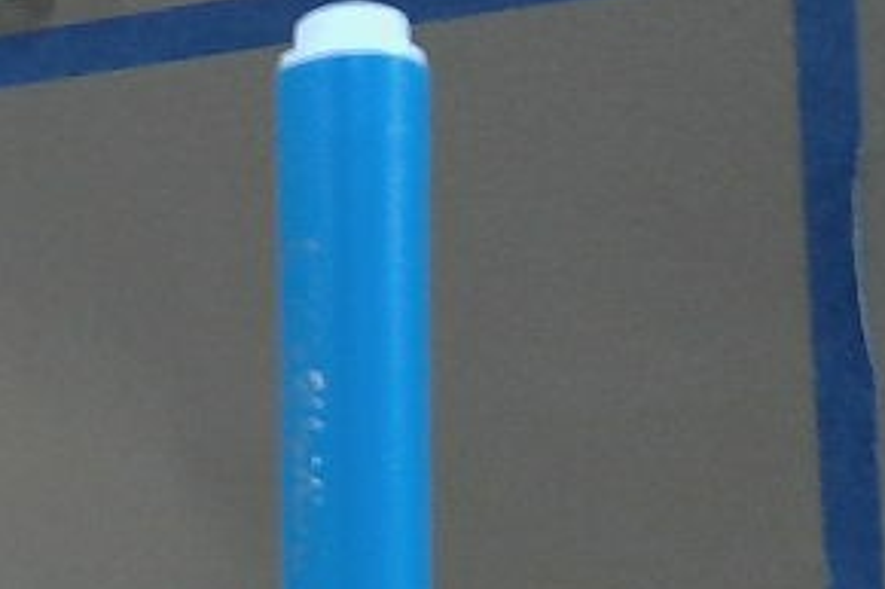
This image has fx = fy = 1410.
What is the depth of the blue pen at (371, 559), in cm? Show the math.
Actual size ≈ 1.3 cm
Endpoints: (283, 560), (427, 559)
Apparent size = √((427 - 283)² + (560 - 559)²) = 144 px
Depth = focal length × actual size / apparent size = 1410 × 1.3 / 144 = 12.7 cm
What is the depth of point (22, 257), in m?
0.28
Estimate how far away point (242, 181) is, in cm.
27.0
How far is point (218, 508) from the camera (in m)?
0.28
